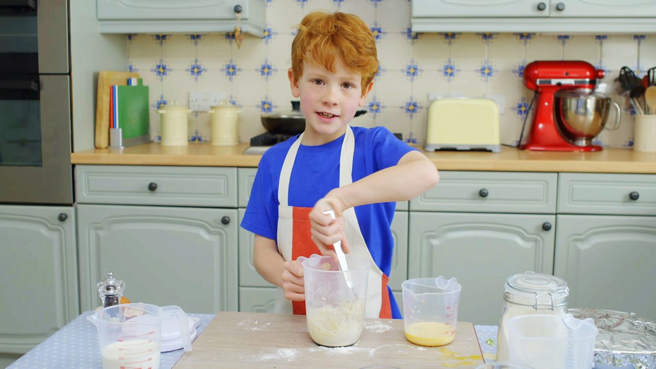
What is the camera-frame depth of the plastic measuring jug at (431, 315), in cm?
90.6
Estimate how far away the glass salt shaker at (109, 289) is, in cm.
97.2
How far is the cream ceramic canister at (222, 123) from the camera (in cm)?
265.2
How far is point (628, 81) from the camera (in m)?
2.555
